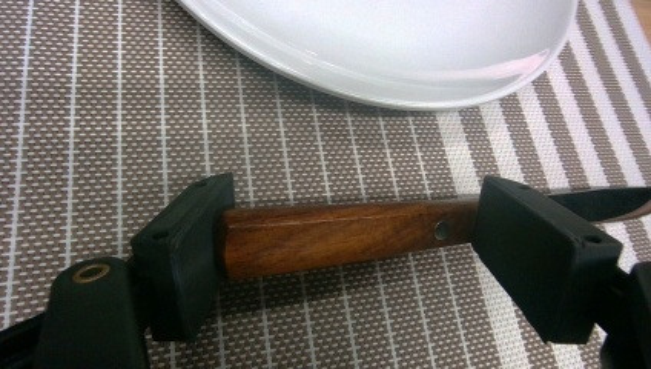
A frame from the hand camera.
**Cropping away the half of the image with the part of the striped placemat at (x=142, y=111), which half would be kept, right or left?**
right

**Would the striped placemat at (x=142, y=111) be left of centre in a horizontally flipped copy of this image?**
no

